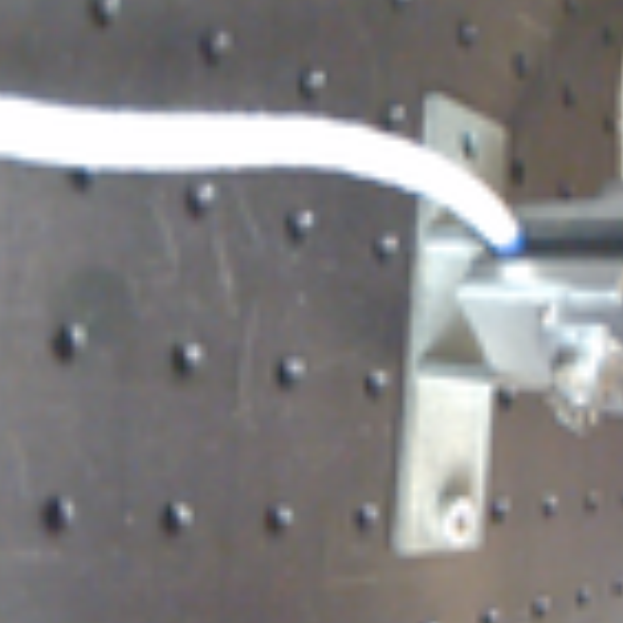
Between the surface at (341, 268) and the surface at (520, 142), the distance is 72 millimeters.
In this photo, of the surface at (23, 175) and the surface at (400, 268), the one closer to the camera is the surface at (23, 175).
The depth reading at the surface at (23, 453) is 120 millimeters.
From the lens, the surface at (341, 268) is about 160 millimeters away.
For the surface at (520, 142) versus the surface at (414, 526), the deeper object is the surface at (520, 142).
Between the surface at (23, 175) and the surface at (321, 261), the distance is 68 millimeters.
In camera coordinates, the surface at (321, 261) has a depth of 157 millimeters.
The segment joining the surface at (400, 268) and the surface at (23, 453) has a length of 95 millimeters.
